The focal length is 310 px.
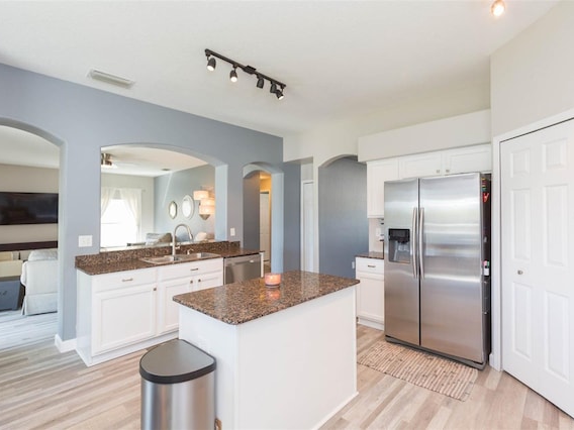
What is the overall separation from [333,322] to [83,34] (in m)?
2.84

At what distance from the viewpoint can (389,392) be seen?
2.36 meters

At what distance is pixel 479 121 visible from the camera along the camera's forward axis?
299 centimetres

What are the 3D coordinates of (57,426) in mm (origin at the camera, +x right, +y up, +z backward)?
(-1507, -1388, -2006)

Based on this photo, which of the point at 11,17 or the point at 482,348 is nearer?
the point at 11,17

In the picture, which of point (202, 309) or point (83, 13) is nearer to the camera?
point (202, 309)

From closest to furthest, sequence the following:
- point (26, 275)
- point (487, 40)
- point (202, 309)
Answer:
point (202, 309)
point (487, 40)
point (26, 275)

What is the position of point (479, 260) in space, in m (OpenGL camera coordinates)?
(1.69, -0.40, -2.68)

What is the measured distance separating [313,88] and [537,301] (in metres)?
2.79

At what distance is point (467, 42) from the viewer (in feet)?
8.16

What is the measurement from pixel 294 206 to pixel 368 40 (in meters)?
3.63

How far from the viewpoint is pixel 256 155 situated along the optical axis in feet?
16.2

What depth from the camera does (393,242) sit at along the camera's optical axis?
329 cm

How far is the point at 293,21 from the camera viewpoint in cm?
221

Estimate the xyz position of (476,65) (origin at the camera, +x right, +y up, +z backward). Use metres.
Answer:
(1.76, 1.39, -2.84)

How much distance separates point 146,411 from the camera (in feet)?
5.03

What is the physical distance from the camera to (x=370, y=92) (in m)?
3.45

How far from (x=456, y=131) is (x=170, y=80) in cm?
297

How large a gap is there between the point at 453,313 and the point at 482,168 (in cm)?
147

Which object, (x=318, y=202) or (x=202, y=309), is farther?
(x=318, y=202)

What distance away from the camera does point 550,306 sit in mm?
2191

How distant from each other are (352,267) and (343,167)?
182 cm

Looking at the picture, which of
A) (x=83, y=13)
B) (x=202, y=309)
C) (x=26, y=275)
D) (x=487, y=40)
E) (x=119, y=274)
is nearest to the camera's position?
(x=202, y=309)
